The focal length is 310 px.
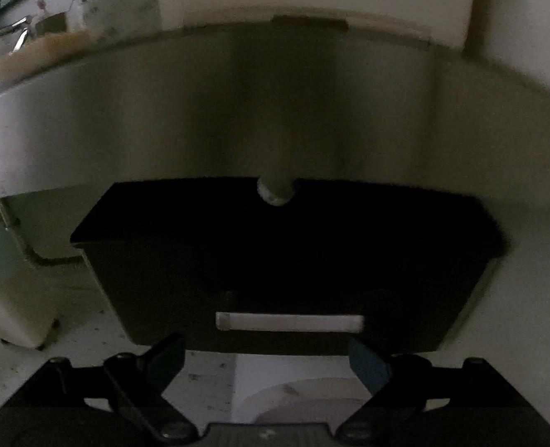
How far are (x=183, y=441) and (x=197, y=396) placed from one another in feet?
2.43

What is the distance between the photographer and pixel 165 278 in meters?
0.29

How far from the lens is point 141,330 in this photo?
1.112ft

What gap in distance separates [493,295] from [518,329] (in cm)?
5.9

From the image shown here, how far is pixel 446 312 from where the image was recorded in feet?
1.08

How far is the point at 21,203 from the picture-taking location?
1.862 feet

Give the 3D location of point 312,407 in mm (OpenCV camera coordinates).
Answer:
(60, 278, 406)

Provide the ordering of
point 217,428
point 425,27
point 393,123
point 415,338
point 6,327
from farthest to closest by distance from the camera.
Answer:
point 6,327, point 415,338, point 425,27, point 393,123, point 217,428

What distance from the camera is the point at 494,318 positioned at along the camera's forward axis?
28.9 cm

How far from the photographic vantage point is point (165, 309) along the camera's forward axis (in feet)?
1.03

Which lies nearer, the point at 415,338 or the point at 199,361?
the point at 415,338

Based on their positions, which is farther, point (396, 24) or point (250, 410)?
point (250, 410)

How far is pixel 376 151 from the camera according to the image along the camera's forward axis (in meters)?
0.14

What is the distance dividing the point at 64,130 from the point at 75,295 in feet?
3.37

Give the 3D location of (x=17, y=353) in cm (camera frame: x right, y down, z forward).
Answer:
(-87.2, 40.1, 69.0)

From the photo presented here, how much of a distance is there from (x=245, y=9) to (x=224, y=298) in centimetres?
32.4

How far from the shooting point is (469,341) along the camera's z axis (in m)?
0.33

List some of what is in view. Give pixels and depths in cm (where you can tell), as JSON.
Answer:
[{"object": "white bar handle", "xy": [291, 323]}, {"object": "drawer", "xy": [287, 265]}, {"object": "white bin", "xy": [9, 310], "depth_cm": 65.9}]
